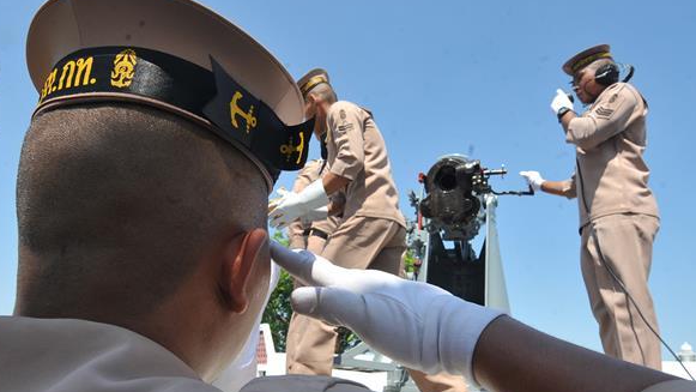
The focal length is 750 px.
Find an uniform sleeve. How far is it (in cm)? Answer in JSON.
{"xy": [345, 142], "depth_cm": 359.3}
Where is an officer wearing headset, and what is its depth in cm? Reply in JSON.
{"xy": [610, 203], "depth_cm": 327.4}
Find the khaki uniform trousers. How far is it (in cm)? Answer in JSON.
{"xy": [324, 336], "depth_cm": 330.7}
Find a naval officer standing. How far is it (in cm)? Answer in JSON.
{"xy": [355, 229], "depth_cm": 359.0}
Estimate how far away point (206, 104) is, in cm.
133.9
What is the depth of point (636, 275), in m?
3.12
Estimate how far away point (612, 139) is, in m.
3.38
